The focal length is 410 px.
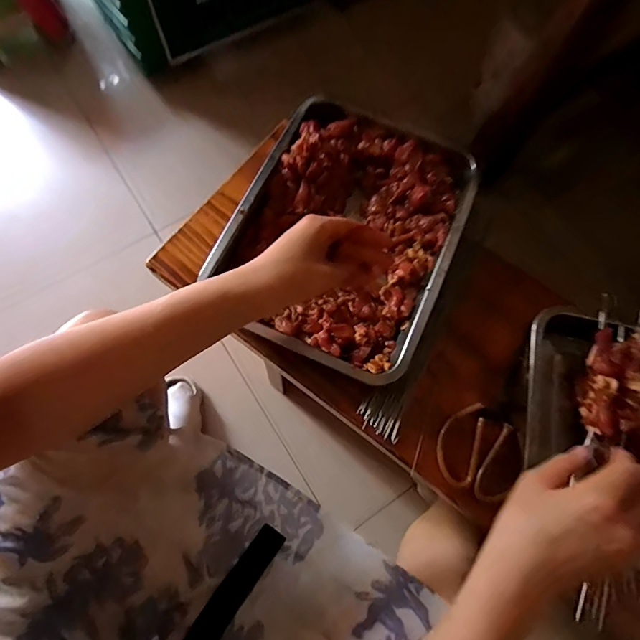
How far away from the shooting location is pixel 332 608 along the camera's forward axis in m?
0.41

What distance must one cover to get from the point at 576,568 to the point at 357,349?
273mm

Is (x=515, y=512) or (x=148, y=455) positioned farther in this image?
(x=148, y=455)

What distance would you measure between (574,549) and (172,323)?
1.120 feet

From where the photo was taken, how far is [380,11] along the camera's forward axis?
1.29 meters

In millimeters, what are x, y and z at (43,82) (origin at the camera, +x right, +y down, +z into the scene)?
(-875, -752, 1284)

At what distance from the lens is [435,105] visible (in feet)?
5.12

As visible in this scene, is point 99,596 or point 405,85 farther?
point 405,85

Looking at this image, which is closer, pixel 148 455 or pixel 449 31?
pixel 148 455

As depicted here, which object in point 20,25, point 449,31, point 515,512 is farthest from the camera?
point 449,31

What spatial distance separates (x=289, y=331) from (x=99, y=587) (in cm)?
31.6

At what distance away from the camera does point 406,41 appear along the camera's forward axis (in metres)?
1.41

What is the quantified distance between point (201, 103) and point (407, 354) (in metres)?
1.30

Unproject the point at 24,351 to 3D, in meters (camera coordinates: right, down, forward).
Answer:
(-0.228, 0.024, 0.314)

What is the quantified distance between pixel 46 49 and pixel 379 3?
1023 millimetres

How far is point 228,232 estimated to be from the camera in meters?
0.50

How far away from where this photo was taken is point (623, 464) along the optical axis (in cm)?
31.7

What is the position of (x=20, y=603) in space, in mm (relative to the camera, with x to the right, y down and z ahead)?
(-263, 249, 357)

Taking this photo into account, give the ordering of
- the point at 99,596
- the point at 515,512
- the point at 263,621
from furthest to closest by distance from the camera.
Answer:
the point at 263,621 → the point at 99,596 → the point at 515,512

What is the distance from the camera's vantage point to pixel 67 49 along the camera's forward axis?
1.23 metres

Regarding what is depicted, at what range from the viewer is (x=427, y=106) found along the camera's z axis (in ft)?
5.15

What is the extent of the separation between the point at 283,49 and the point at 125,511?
1.37 metres

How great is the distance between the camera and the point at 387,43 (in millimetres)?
1402
